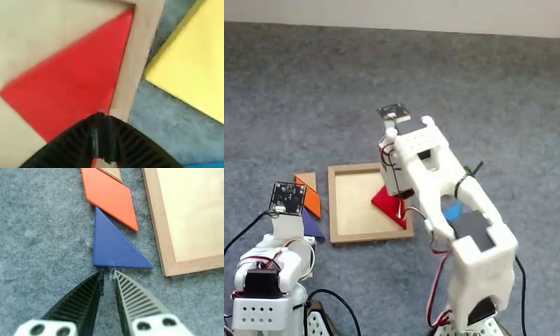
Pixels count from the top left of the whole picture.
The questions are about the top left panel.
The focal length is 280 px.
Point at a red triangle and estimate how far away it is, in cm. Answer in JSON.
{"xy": [72, 81], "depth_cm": 12.0}
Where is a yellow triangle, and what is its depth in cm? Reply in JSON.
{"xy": [221, 45], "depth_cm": 10.9}
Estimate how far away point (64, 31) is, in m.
0.115
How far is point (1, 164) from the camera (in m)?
0.150
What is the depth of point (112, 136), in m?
0.107
